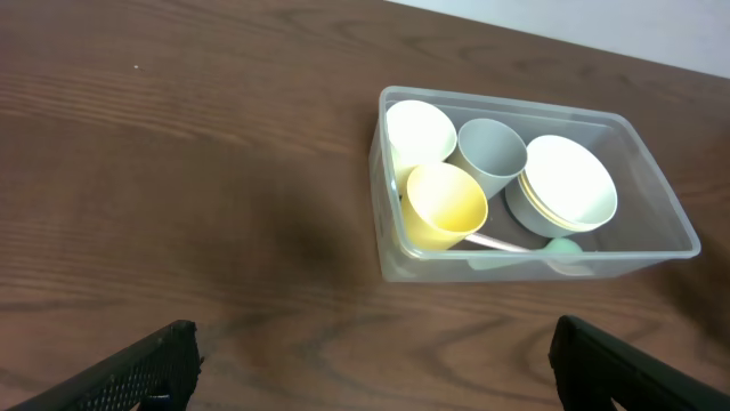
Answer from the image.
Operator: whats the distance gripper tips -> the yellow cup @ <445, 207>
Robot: ~28.6 cm
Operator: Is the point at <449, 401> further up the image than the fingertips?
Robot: no
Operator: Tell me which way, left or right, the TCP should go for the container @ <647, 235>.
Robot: right
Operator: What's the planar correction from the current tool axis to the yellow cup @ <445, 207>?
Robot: right 7.7 cm; down 9.1 cm
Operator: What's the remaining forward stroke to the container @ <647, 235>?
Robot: ~27.4 cm
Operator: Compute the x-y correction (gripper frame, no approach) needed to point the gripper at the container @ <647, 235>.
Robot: right 30.4 cm; down 13.2 cm
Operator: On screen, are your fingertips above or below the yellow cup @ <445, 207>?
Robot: below
